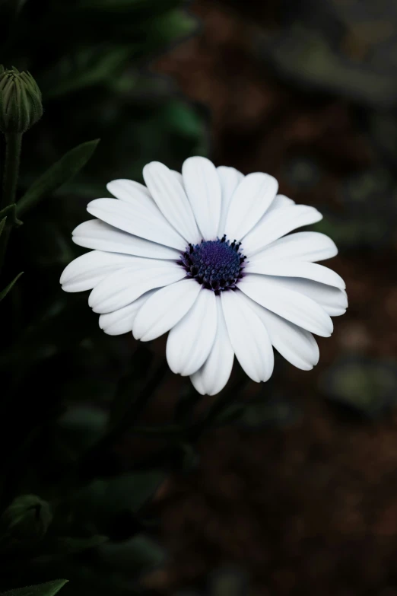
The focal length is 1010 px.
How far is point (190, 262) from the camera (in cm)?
22.0
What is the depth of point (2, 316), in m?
0.25
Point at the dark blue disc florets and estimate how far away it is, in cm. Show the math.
Position in the image: (214, 263)
Edges: (180, 258), (242, 268)
Size in pixels = √((242 − 180)² + (268 − 258)²) = 63 px
Actual size ≈ 1.3 cm
Depth = focal length × actual size ÷ size in pixels = 1010 × 1.3 ÷ 63 = 20.8 cm
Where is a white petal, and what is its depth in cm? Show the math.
Position in the image: (119, 241)
Edges: (74, 230), (179, 256)
Size in pixels = √((179 − 74)² + (256 − 230)²) = 108 px
Actual size ≈ 2.3 cm
Depth = focal length × actual size ÷ size in pixels = 1010 × 2.3 ÷ 108 = 21.5 cm
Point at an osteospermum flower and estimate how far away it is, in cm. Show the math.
Position in the image: (209, 271)
Edges: (77, 227), (344, 312)
Size in pixels = √((344 − 77)² + (312 − 227)²) = 280 px
Actual size ≈ 5.9 cm
Depth = focal length × actual size ÷ size in pixels = 1010 × 5.9 ÷ 280 = 21.3 cm
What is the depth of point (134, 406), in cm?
23.5
